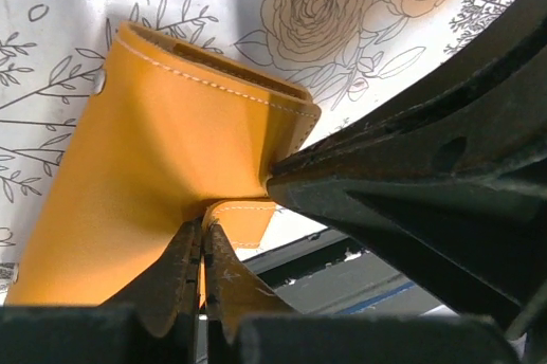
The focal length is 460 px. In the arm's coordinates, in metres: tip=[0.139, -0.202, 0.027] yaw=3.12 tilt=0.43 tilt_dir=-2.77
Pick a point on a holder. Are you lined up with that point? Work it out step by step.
Holder: at (147, 155)
Going straight down, the gripper lands at: (178, 192)
Gap right in the picture ~ -0.014 m
Gap up in the picture ~ 0.034 m
Picture right, in the arm's axes = (cos(yaw), sin(yaw)) = (cos(3.12), sin(3.12)) = (-1.000, 0.022)
Picture up, in the arm's axes = (-sin(yaw), cos(yaw)) = (-0.022, -1.000)
Move = gap right * picture right + gap up * picture up = -0.014 * (-1.000, 0.022) + 0.034 * (-0.022, -1.000) = (0.013, -0.034) m
Goal = tip + move = (0.139, -0.202) + (0.013, -0.034) = (0.152, -0.236) m
Length of the move = sqrt(0.013**2 + (-0.034)**2) = 0.036 m
Lined up (within 0.02 m)? 0.036 >= 0.02, so no
